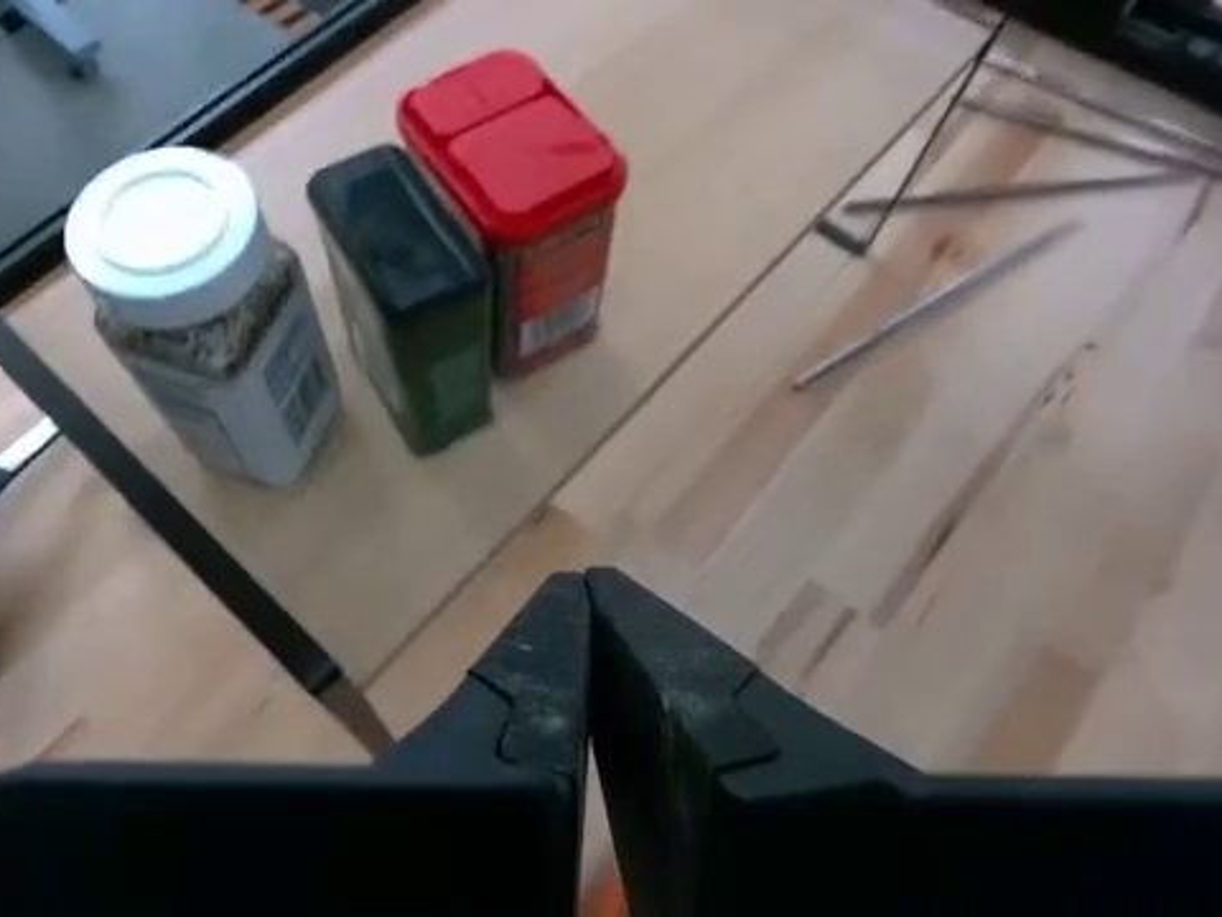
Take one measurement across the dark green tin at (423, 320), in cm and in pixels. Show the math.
Actual span ≈ 9.3 cm
Opposite edges: (374, 149), (457, 438)
Span in the image = √((457 - 374)² + (438 - 149)²) = 301 px
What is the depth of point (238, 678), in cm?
39.4
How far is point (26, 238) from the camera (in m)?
0.497
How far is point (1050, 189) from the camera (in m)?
0.521
